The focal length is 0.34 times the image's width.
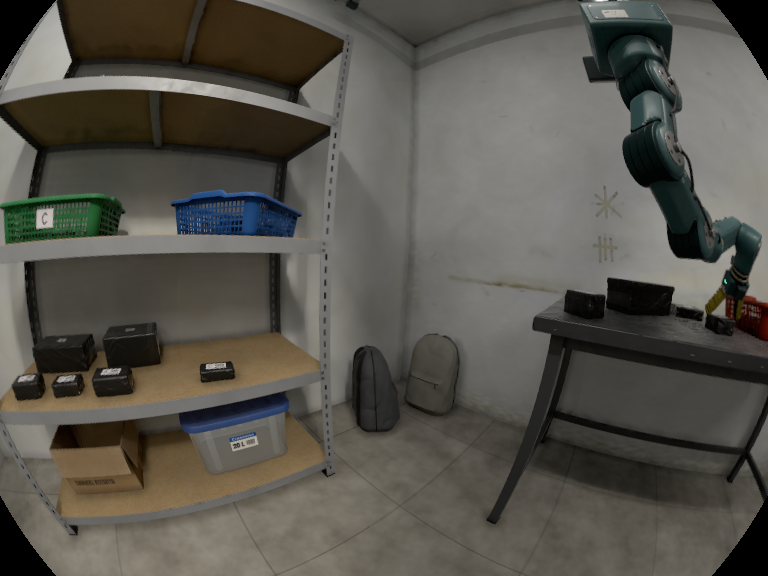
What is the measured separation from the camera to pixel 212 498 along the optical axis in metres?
0.52

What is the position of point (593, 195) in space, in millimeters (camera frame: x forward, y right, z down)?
(868, 942, -416)

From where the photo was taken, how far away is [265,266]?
1.05 m

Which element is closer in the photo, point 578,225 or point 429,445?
point 578,225

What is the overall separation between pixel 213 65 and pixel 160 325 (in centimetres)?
110.8

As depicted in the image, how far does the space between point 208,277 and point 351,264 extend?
0.73 meters

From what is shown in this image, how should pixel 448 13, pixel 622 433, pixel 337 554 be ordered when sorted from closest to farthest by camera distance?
pixel 337 554, pixel 622 433, pixel 448 13

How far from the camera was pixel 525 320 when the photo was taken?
1161mm

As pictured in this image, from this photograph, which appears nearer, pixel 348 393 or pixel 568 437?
pixel 568 437

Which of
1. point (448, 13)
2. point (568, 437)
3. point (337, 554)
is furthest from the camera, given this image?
point (448, 13)

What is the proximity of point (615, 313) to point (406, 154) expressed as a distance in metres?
1.48

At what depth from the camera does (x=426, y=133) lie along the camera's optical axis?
1511 millimetres

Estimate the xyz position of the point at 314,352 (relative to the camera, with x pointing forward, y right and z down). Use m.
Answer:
(1.280, -0.354, 0.328)

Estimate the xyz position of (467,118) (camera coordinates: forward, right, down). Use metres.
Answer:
(1.287, 0.497, -1.009)

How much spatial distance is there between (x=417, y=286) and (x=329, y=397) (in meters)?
1.00

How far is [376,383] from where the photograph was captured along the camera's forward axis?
1134 millimetres

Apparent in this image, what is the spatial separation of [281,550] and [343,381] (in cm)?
100.6

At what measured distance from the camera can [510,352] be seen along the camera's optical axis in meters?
1.22

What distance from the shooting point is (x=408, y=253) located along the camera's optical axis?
168.6cm

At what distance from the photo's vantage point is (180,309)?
80.8 cm

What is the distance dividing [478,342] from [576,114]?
52.22 inches

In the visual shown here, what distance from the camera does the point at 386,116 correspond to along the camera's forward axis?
1400 millimetres

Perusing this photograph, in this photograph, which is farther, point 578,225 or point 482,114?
point 482,114
